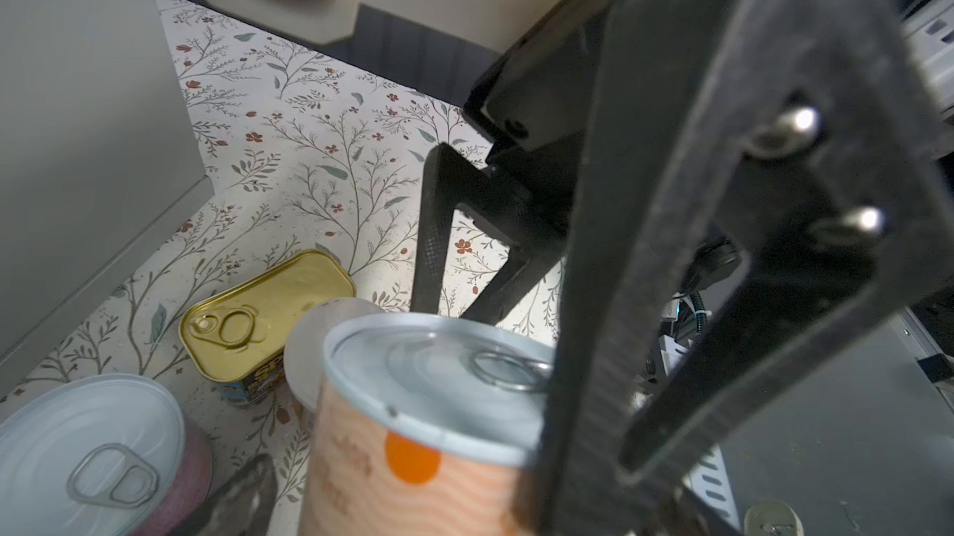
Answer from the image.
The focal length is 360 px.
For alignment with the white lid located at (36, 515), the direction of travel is left.
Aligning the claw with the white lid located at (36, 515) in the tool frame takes 0.164 m to the left and 0.058 m down.
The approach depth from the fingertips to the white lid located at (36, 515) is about 1 inch.
